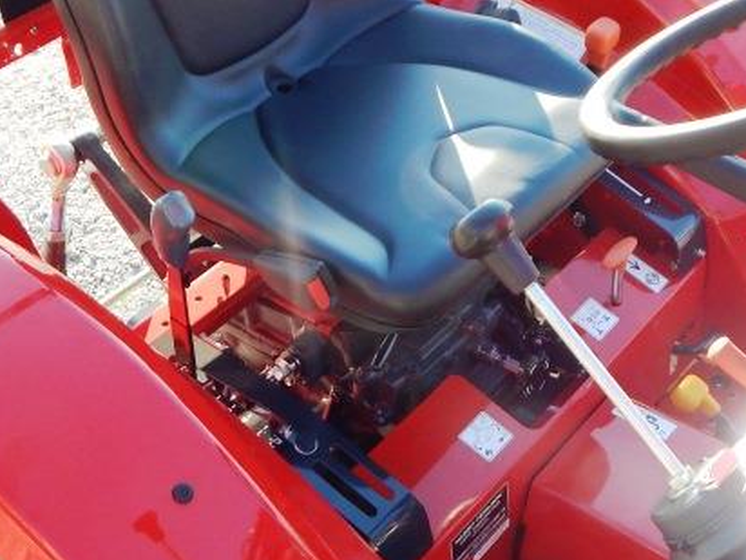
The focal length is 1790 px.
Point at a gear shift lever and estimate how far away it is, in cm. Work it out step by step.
Position in the image: (522, 280)
Edges: (468, 212), (685, 479)
Apparent size = √((685 − 468)² + (479 − 212)²) = 344 px
True size ≈ 29.5 cm
Distance from the camera = focal length × true size ÷ apparent size = 1790 × 29.5 ÷ 344 = 153.5 cm
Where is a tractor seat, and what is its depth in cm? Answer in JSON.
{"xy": [277, 4], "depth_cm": 206.3}
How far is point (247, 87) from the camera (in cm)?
203.8
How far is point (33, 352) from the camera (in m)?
1.447
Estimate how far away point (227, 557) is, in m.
1.413
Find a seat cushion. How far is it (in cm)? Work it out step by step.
Position in the image: (404, 156)
Edges: (225, 216), (589, 78)
Apparent size = √((589 − 225)² + (216 − 78)²) = 389 px
True size ≈ 41.9 cm
Distance from the camera = focal length × true size ÷ apparent size = 1790 × 41.9 ÷ 389 = 192.8 cm
